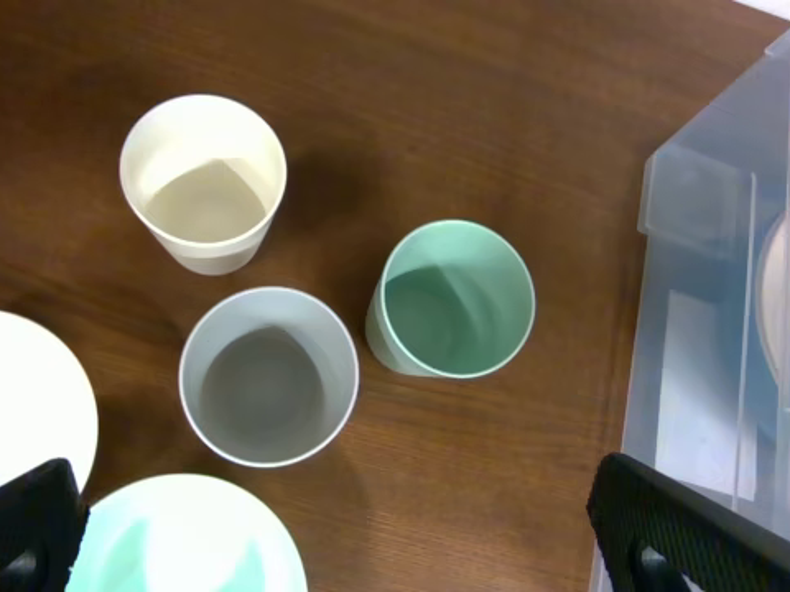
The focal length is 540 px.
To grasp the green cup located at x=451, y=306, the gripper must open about 81 mm.
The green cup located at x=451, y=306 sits 327 mm from the camera.
